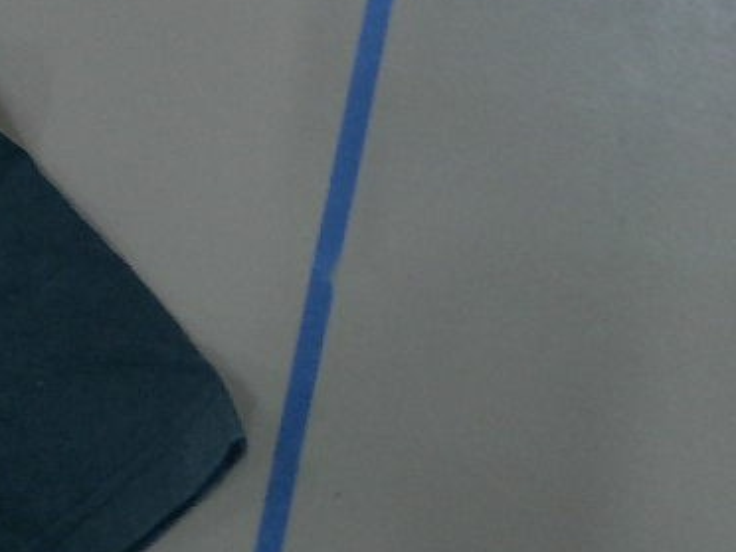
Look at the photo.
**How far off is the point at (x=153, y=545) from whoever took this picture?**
34.2 cm

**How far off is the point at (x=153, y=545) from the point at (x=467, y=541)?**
11.4 cm

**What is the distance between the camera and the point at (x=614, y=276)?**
31.2 cm

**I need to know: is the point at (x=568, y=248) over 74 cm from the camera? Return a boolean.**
False

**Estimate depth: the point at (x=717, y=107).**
30.7 cm

